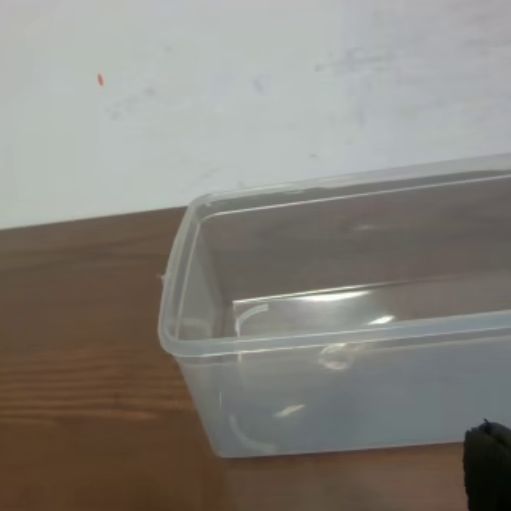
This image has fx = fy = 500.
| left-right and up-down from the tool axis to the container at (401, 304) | right: 14 cm; down: 12 cm |
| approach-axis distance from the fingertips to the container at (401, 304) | 27 cm |
